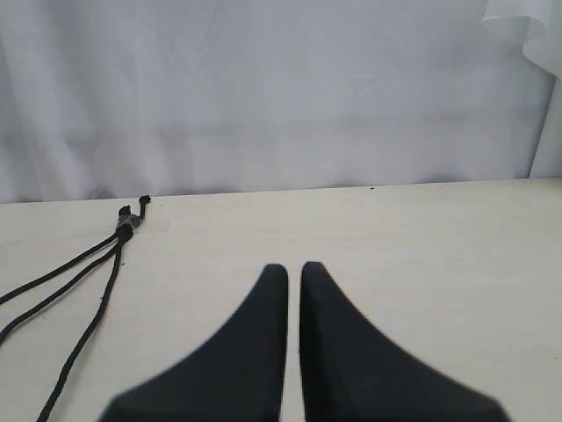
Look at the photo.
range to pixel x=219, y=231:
0.627 meters
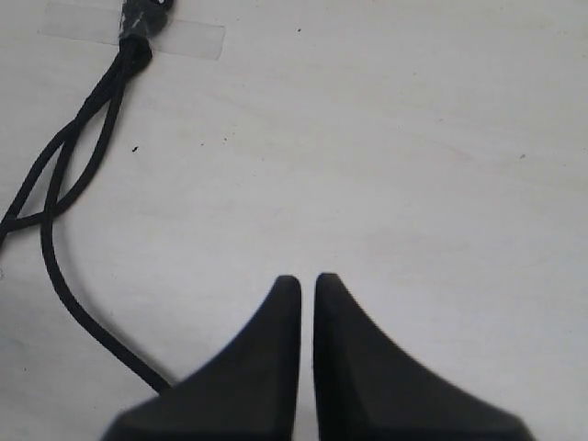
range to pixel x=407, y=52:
0.339 meters
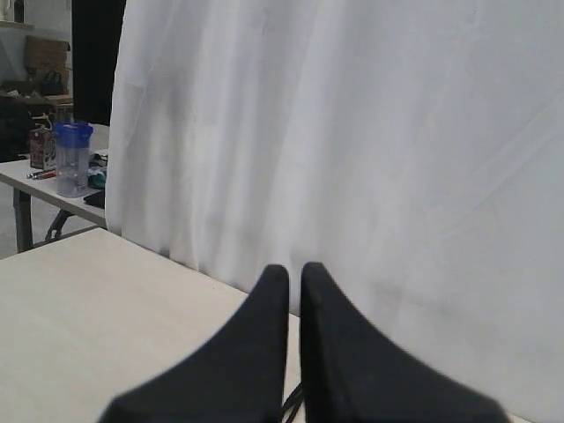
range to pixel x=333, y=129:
0.674 meters
